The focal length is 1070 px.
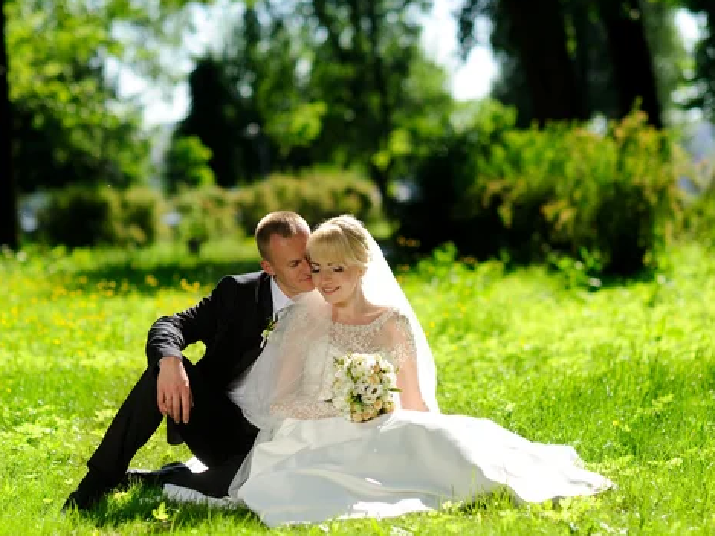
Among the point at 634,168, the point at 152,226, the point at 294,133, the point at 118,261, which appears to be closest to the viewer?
the point at 634,168

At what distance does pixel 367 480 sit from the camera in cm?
553

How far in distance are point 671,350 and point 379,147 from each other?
35175 mm

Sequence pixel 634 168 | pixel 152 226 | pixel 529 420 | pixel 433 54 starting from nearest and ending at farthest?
pixel 529 420, pixel 634 168, pixel 152 226, pixel 433 54

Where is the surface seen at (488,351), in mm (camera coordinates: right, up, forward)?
(1217, -784, 10016)

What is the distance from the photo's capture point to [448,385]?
862cm

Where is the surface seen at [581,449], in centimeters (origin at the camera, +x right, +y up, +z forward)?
(136, -111, 655)

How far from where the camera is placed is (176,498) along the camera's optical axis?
19.2 feet

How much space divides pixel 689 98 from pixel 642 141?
1628 centimetres

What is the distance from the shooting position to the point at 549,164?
16.8 m

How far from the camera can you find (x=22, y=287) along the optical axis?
52.7 ft

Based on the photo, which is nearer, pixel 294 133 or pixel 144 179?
pixel 294 133

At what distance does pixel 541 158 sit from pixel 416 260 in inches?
123

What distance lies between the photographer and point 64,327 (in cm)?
1167

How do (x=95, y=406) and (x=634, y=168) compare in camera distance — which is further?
(x=634, y=168)

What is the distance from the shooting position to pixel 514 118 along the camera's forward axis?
21.5m

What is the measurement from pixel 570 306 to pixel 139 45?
1926 centimetres

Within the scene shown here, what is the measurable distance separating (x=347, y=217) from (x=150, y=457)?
224 cm

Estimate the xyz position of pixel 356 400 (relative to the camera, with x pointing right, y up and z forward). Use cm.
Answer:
(0, -68, 549)

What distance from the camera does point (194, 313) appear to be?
6132 millimetres

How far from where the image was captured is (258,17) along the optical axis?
1090 inches

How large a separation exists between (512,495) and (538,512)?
23 centimetres

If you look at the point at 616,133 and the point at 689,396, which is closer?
the point at 689,396
